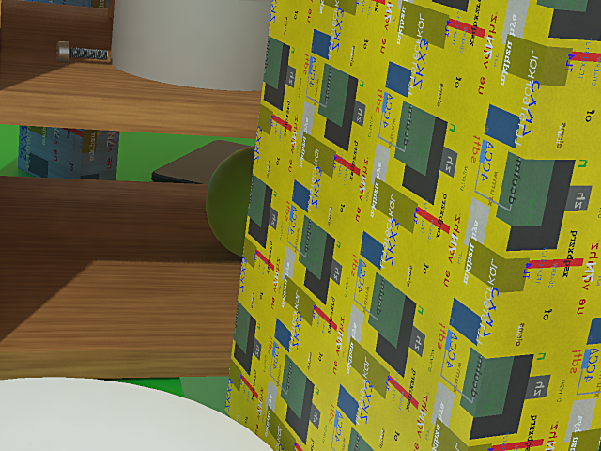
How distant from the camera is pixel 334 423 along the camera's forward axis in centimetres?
43.1

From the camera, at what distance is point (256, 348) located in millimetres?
504

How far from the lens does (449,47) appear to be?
349mm

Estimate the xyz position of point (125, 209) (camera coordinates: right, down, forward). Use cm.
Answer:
(-12.8, -1.1, 78.0)

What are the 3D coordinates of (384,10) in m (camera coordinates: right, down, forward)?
(0.031, -0.079, 0.388)

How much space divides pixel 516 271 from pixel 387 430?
96 millimetres

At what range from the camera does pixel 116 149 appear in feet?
2.83

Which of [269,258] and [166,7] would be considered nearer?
[269,258]

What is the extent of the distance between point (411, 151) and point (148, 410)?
0.672 ft

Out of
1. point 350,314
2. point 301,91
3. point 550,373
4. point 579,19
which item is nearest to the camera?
point 579,19

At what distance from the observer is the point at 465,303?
1.129 ft

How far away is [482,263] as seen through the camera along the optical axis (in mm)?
335

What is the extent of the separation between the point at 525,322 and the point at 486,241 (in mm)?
29

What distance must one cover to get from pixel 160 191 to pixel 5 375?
309 mm

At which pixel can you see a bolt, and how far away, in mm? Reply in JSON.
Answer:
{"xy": [76, 53], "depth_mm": 581}

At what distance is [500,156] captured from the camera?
325mm

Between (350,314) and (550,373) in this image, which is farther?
(350,314)

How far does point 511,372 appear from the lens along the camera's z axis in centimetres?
34.1
